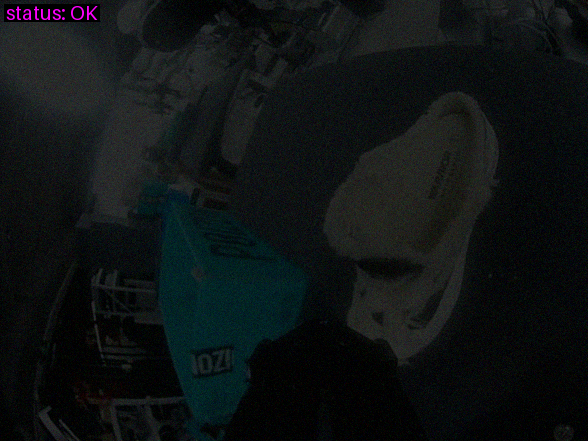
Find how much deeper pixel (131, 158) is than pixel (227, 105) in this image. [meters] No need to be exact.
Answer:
around 3.3 m
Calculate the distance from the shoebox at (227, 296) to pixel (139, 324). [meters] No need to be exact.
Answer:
around 4.2 m
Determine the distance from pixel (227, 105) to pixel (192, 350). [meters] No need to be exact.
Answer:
around 1.1 m
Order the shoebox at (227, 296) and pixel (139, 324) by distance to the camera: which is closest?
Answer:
the shoebox at (227, 296)
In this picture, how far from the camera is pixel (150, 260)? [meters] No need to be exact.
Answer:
around 1.5 m
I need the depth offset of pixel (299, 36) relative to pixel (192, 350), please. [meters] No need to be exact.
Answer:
around 1.5 m
